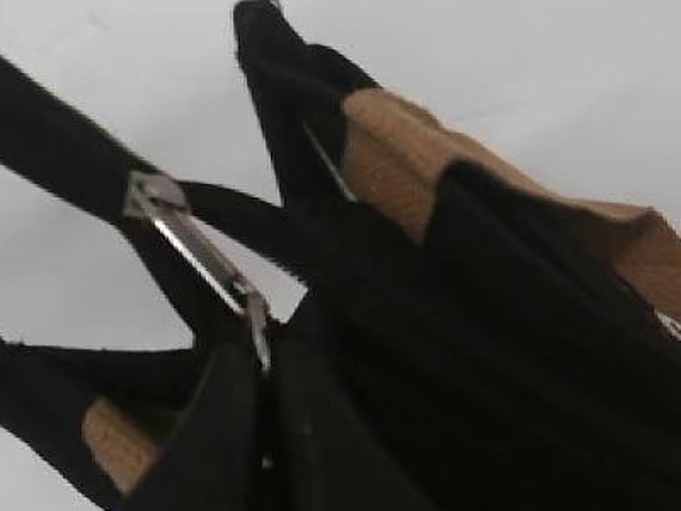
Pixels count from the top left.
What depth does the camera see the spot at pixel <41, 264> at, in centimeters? 40.3 centimeters
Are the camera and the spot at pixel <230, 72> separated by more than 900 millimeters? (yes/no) no
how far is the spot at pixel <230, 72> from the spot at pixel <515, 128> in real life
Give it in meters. 0.145 meters
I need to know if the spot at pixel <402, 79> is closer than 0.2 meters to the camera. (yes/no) no
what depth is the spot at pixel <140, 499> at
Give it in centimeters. 7.9 centimeters
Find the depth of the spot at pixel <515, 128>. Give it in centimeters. 36.8 centimeters
